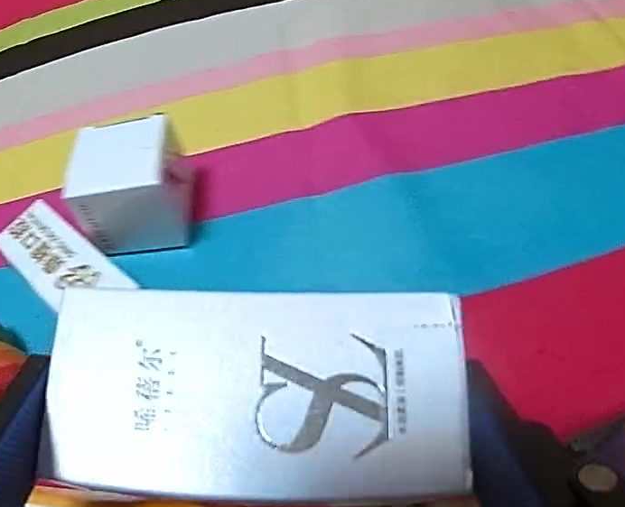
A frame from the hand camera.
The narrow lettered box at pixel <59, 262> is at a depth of 8 inches.
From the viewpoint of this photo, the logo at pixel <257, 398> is 4 inches away.
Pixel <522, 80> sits 11 inches from the camera.
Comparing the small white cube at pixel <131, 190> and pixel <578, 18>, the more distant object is pixel <578, 18>.
